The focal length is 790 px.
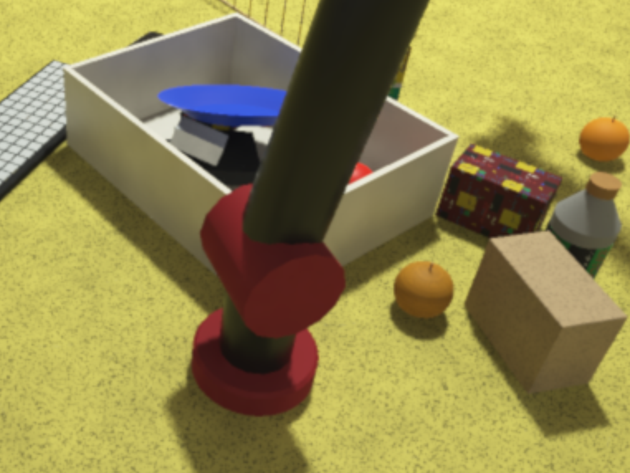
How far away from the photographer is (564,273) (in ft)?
2.798

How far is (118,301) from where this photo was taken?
854 millimetres

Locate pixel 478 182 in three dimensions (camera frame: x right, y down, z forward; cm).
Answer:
(19.1, -6.4, 100.8)

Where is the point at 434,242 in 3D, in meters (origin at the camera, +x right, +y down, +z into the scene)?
(0.141, 0.007, 1.020)

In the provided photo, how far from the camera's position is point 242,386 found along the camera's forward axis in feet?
2.463

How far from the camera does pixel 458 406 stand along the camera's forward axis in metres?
0.826

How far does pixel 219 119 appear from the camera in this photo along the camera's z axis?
94.9 centimetres

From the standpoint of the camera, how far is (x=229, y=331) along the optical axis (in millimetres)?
748

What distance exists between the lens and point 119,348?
0.804 m

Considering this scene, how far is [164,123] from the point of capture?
113.5cm
